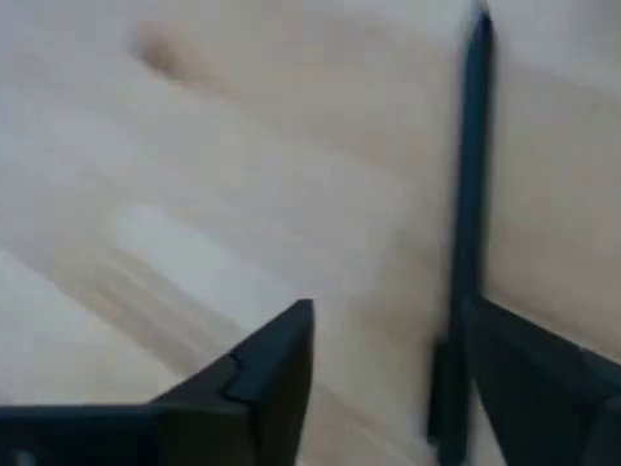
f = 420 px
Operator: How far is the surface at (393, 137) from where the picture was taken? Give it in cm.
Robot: Looks like 13.6 centimetres.
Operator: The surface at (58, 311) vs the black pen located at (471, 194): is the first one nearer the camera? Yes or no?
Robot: No
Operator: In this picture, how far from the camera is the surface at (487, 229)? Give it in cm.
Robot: Roughly 12.1 centimetres.
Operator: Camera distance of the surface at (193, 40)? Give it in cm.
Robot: 17.3 centimetres or so.
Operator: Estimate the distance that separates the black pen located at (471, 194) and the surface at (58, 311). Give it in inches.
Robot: Estimated: 6.3 inches.
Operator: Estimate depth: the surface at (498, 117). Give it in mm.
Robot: Roughly 125 millimetres from the viewpoint.
